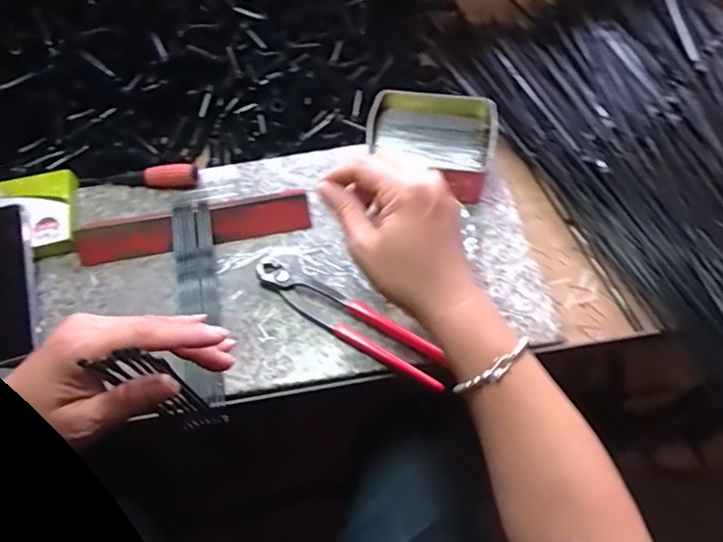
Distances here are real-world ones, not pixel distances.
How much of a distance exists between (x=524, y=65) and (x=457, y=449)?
1.450 feet

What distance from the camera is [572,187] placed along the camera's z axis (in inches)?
23.75

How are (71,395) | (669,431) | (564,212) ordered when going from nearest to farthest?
(71,395)
(564,212)
(669,431)

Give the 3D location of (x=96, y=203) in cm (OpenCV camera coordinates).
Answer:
(-28.4, -7.3, 59.5)

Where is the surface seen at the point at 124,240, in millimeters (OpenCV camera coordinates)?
(-236, -30, 554)

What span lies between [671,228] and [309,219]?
35.5 centimetres

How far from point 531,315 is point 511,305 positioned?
0.02 m

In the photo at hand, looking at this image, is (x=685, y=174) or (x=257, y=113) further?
(x=257, y=113)

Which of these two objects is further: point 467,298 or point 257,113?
point 257,113

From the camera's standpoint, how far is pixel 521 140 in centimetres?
63.3

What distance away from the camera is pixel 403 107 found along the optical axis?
0.61 m

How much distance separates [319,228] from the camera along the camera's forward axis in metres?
0.58

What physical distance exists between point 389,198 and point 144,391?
7.10 inches

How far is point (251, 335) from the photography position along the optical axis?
514mm

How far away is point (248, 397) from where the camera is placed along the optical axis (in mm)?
492

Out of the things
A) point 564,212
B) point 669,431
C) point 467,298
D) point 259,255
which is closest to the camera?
point 467,298

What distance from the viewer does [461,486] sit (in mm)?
550

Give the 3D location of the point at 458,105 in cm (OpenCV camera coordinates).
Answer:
(10.2, -17.5, 60.6)

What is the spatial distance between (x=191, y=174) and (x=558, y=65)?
1.442 ft

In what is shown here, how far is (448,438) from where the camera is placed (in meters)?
0.59

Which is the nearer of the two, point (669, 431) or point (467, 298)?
point (467, 298)

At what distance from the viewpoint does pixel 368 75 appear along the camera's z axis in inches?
26.00

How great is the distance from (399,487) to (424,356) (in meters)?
0.17
